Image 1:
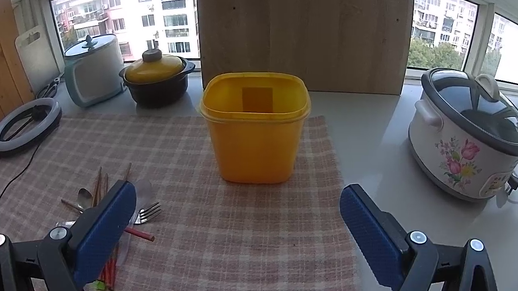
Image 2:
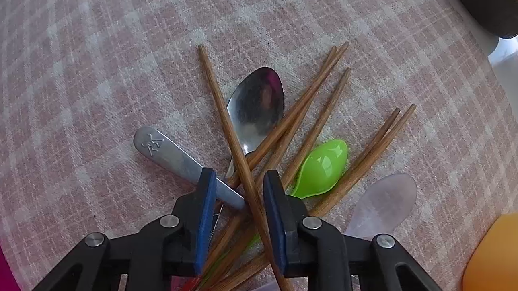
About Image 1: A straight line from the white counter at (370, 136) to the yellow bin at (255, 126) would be 30.2 cm long.
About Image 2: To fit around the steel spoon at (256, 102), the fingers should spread 4.1 cm.
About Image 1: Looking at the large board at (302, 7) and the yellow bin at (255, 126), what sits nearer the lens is the yellow bin.
